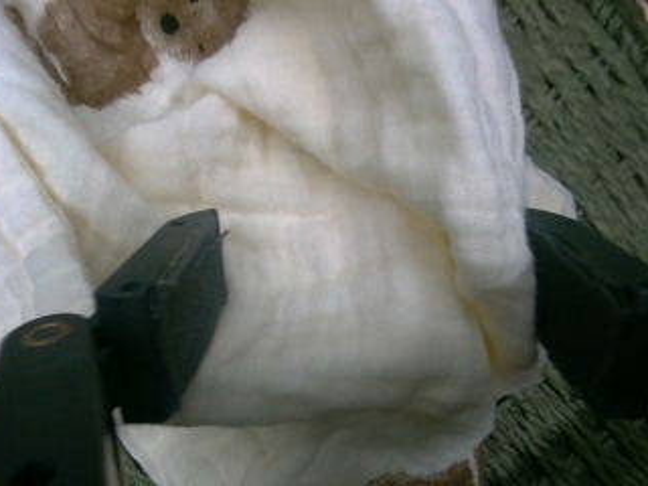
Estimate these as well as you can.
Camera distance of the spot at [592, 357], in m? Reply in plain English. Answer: It's about 0.069m away.
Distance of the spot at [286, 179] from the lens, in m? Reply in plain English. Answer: The depth is 0.102m.
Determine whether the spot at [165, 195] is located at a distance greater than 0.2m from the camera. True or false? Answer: False.
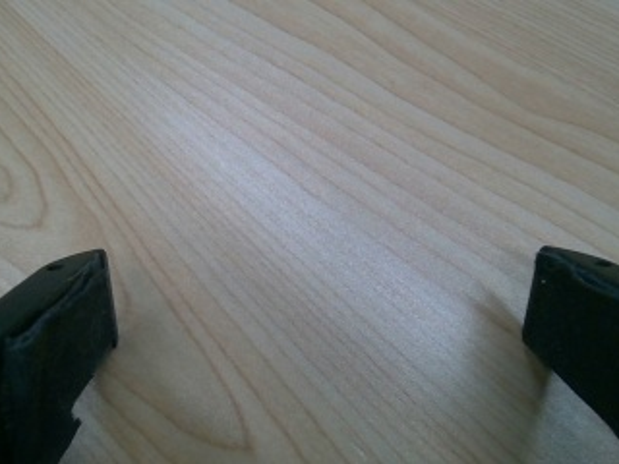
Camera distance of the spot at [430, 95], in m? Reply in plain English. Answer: It's about 0.131m away.
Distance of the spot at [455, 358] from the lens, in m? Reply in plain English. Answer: The depth is 0.095m.
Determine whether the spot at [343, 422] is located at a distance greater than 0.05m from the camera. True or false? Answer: True.
